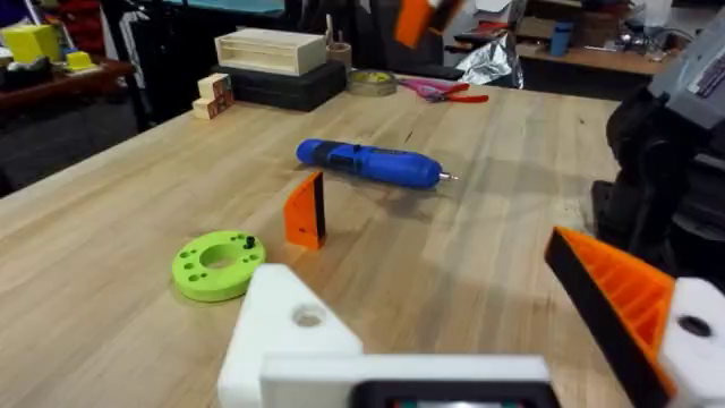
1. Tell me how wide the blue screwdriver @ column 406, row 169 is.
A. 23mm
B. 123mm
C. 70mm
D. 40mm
D. 40mm
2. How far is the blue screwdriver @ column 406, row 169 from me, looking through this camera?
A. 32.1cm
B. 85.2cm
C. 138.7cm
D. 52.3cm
D. 52.3cm
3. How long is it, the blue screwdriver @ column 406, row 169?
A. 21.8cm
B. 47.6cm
A. 21.8cm
